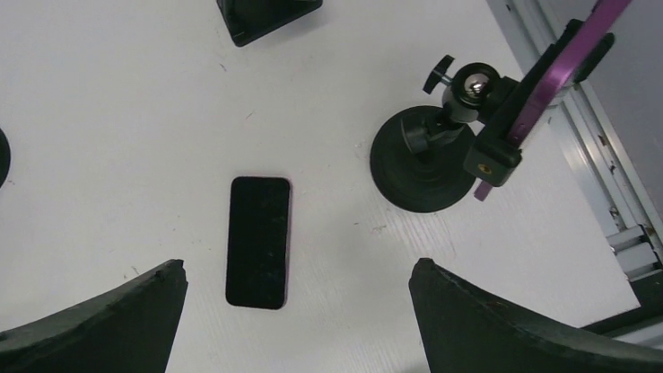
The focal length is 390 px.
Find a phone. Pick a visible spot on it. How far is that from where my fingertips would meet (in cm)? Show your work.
Where the fingertips would meet: pixel (298, 265), depth ≈ 14.9 cm
Phone: pixel (260, 193), depth ≈ 43.4 cm
Ahead = object depth − fingertip depth = 43.4 − 14.9 = 28.5 cm
Right of the fingertips ≈ -4.5 cm
Down from the fingertips ≈ -4.6 cm
Distance = √(ahead² + right² + down²) = √(28.5² + (-4.5)² + (-4.6)²) = 29.2 cm
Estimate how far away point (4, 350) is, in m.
0.063
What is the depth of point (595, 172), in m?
0.401
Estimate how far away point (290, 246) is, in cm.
43.4
